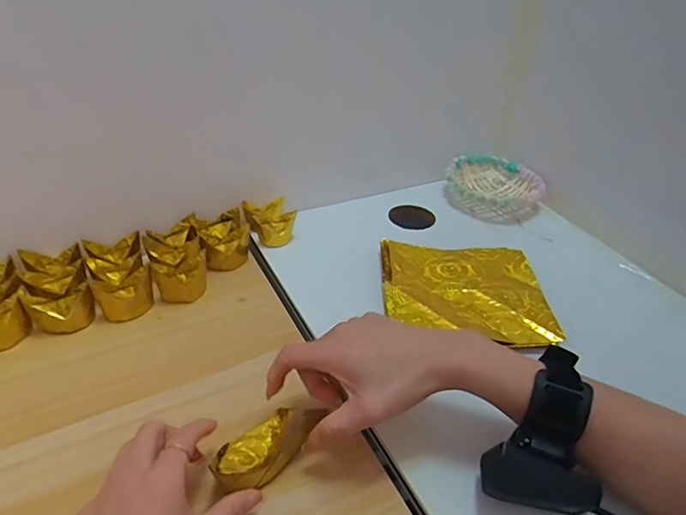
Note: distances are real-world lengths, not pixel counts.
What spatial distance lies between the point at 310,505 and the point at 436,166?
1.754ft

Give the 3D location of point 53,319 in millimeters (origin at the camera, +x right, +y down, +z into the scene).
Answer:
(-264, 57, 460)

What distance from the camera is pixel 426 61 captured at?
26.07 inches

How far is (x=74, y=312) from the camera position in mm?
474

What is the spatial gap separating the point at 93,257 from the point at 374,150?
1.508 ft

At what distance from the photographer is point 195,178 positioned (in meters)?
0.619

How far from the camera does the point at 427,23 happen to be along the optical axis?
2.056 ft

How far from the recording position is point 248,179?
0.636 meters

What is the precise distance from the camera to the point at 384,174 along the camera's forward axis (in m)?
0.824

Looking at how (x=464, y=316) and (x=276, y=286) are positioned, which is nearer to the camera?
(x=464, y=316)

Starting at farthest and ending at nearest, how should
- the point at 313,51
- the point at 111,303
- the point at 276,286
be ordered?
1. the point at 313,51
2. the point at 276,286
3. the point at 111,303

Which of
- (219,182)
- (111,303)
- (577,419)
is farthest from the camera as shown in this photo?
(219,182)

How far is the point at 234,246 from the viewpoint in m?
0.559

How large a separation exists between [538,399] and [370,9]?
1.863 feet

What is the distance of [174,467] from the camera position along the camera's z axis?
0.299 m

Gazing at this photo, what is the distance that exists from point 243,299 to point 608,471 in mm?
348

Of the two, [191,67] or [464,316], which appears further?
[191,67]

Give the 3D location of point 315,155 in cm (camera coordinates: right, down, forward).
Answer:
(-4.7, -17.5, 86.9)

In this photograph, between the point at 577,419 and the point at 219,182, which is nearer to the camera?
the point at 577,419

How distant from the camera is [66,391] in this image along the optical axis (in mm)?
420

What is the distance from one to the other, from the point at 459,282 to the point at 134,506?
1.160 feet

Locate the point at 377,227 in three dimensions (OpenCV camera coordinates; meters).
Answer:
(0.043, -0.036, 0.621)

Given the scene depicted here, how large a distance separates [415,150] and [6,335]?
0.568m
